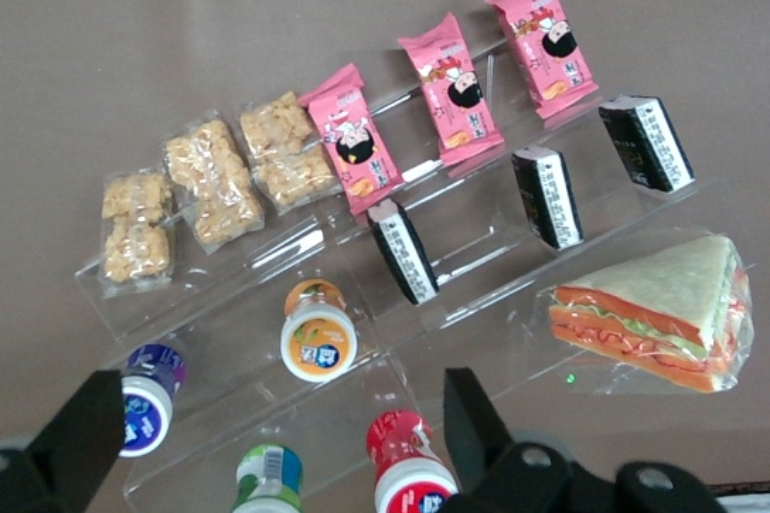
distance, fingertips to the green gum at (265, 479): 0.272 meters.
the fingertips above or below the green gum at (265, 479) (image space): Above.
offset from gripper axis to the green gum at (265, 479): Left: 0.032 meters, then down: 0.179 meters.
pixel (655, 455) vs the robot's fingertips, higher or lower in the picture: Lower.
